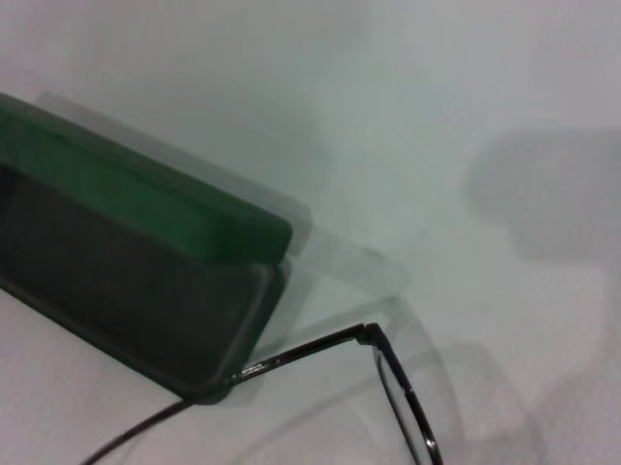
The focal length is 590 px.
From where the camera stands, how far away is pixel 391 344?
24.0cm

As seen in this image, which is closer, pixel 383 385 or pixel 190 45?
pixel 383 385

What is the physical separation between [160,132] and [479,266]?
167 mm

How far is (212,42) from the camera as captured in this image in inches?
11.84

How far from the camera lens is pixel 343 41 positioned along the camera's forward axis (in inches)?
11.19

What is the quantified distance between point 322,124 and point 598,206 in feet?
0.40

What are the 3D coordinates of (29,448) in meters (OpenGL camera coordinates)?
(-0.131, -0.098, -0.271)

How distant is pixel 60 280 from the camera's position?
0.28m

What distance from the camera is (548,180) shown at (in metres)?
0.24

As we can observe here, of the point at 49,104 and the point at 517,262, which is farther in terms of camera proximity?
the point at 49,104

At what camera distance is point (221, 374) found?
252 mm

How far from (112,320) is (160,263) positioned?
1.34 inches

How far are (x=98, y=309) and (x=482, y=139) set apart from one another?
0.623 ft

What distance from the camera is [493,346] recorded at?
0.759ft

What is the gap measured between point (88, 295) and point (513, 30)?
0.23m

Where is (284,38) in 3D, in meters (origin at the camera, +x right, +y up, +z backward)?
(-0.016, 0.097, -0.292)

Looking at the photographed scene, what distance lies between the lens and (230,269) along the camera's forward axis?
26.3cm

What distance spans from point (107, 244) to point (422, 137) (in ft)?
0.51

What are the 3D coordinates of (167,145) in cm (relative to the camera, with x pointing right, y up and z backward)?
(-7.4, 4.4, -29.2)

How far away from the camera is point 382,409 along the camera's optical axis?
236mm

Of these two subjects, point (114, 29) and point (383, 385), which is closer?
point (383, 385)
